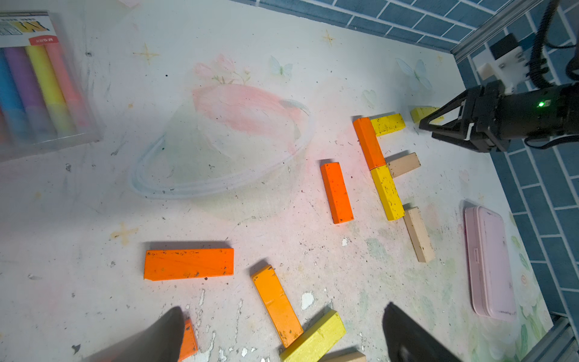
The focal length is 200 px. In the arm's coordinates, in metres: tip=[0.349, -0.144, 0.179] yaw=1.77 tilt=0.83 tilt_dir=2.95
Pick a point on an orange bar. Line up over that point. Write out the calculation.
Orange bar: at (266, 281)
Going straight down, the gripper lands at: (231, 276)
Offset right in the image ≈ 0.042 m
Offset up in the image ≈ -0.006 m
Image right, in the arm's axes = (cos(yaw), sin(yaw)) = (cos(1.77), sin(1.77)) = (-0.198, 0.980)
Image up, in the arm's axes = (-sin(yaw), cos(yaw)) = (-0.980, -0.198)
Move = offset right × image right + offset up × image up = 0.042 × (-0.198, 0.980) + (-0.006) × (-0.980, -0.198) = (-0.002, 0.042) m
New position = tip + move = (0.349, -0.144) + (-0.002, 0.042) = (0.347, -0.102) m
Length of the move = √((-0.002)² + 0.042²) = 0.042 m
Lined up before the move (within 0.02 m)? 0.042 ≥ 0.02, so no
